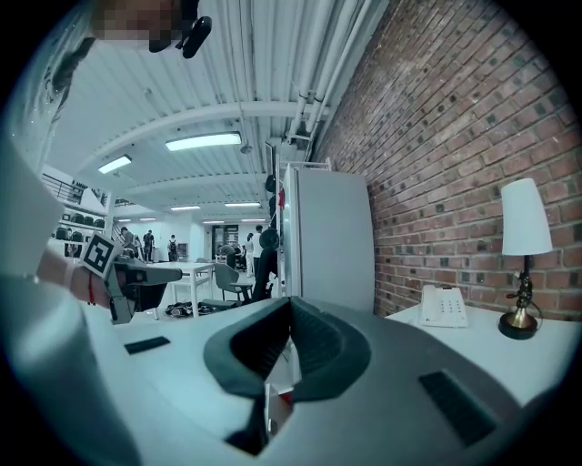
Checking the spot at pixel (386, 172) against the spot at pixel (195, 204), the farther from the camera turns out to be the spot at pixel (195, 204).
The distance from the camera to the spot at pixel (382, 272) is 2.6 ft.
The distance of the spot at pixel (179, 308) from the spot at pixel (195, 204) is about 10.6 ft.
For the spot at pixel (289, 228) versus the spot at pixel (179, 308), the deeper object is the spot at pixel (179, 308).
